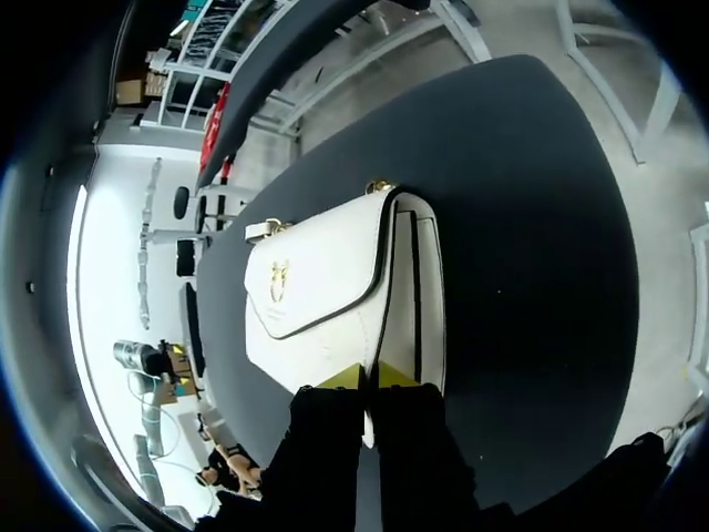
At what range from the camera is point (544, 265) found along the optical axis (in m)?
0.104

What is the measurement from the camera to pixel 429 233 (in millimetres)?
138

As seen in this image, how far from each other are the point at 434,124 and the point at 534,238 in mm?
110

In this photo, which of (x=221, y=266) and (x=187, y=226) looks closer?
(x=221, y=266)

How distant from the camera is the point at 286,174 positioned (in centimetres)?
28.5

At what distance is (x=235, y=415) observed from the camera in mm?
532

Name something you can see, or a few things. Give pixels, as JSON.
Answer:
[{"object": "bag", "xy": [331, 284]}]

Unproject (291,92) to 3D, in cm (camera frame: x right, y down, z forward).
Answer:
(-81.5, -197.4, 187.1)

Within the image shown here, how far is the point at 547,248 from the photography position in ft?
0.336

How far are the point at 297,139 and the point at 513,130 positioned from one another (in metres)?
2.001

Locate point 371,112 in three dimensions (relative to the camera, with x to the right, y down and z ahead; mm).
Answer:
(4, -157, 187)

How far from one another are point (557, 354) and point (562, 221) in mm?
76

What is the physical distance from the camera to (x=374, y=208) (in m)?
0.120

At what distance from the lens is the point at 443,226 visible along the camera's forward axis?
0.477 ft

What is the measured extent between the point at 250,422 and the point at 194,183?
3597 mm

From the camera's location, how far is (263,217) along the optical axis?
0.329m

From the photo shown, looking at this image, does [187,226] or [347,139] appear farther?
[187,226]

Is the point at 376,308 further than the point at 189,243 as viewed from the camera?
No
